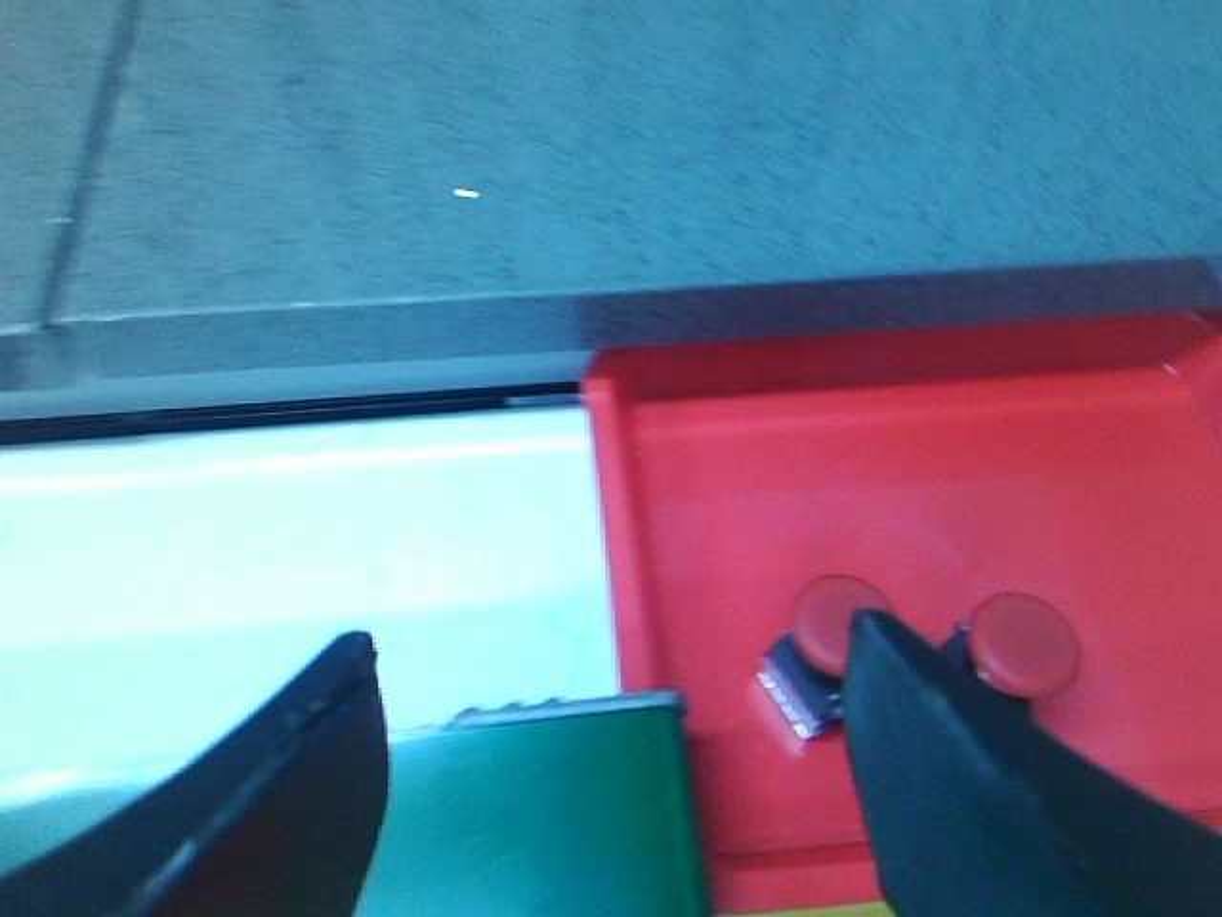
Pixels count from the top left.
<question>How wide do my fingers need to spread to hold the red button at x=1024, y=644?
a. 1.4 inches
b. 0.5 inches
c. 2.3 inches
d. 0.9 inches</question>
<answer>a</answer>
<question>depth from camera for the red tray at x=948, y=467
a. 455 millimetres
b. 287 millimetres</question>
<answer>a</answer>
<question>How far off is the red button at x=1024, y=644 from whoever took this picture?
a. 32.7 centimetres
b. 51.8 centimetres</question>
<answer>a</answer>
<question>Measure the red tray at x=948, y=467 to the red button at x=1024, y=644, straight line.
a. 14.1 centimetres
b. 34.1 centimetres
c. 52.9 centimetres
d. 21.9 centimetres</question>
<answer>a</answer>
